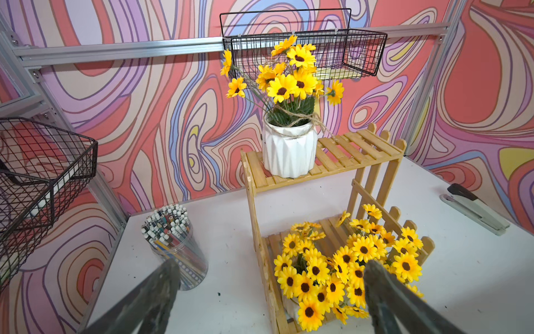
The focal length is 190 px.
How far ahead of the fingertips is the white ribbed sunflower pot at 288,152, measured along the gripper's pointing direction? 19.0 centimeters ahead.
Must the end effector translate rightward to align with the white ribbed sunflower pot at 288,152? Yes.
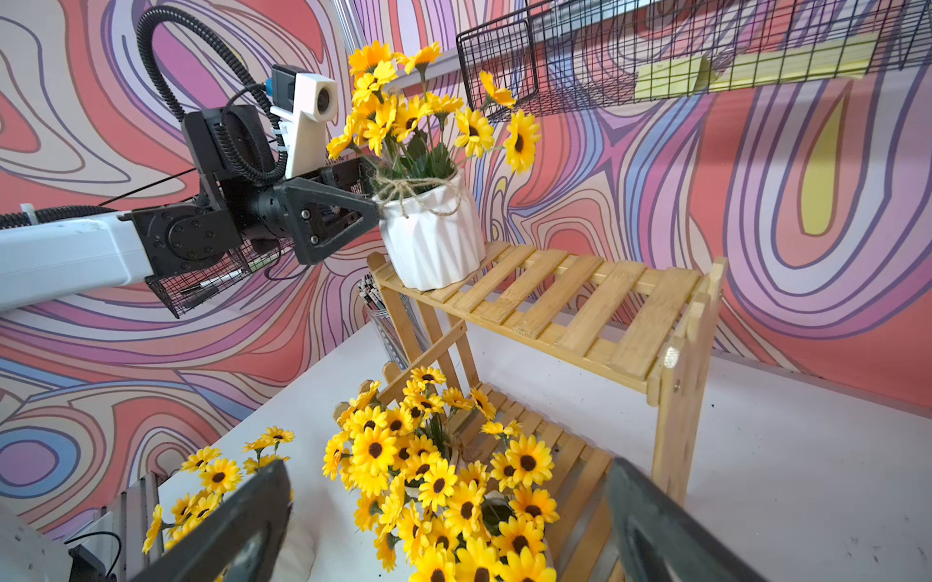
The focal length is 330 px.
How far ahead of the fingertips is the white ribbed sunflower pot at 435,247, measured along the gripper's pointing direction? 20.2 centimeters ahead.
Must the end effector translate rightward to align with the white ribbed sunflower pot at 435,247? No.
